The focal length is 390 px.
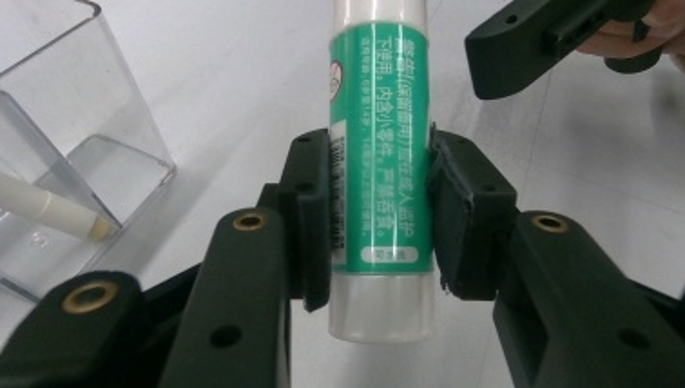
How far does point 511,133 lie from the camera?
9.04 inches

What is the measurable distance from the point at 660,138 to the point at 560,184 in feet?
0.264

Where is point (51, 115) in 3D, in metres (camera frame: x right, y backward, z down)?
(-0.097, -0.133, -0.026)

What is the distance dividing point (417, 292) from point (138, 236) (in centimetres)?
14.4

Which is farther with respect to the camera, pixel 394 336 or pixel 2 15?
pixel 2 15

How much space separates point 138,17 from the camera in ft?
0.948

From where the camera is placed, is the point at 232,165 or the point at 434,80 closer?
the point at 232,165

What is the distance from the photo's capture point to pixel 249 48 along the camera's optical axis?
0.889 feet

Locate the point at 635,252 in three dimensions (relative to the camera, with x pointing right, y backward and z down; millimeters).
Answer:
(141, -184, 28)

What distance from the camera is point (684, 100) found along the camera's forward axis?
0.818 ft

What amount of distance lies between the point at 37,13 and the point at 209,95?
96 mm

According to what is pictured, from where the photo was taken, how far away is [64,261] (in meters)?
0.171

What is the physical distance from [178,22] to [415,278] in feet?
0.908

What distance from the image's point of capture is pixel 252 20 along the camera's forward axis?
0.291 metres

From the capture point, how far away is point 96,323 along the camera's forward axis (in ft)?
0.176

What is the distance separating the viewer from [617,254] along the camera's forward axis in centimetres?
18.3

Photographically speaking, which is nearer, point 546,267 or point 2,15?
point 546,267

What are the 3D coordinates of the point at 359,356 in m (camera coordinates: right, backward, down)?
(0.007, -0.155, 0.064)

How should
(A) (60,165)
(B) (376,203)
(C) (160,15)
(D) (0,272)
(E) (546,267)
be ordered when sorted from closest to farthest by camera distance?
(E) (546,267)
(B) (376,203)
(A) (60,165)
(D) (0,272)
(C) (160,15)

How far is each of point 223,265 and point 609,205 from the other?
0.208 m

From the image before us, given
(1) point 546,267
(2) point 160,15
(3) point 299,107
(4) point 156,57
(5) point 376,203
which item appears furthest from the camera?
(2) point 160,15

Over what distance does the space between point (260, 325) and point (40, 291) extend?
160 mm

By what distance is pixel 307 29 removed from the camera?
0.286 meters
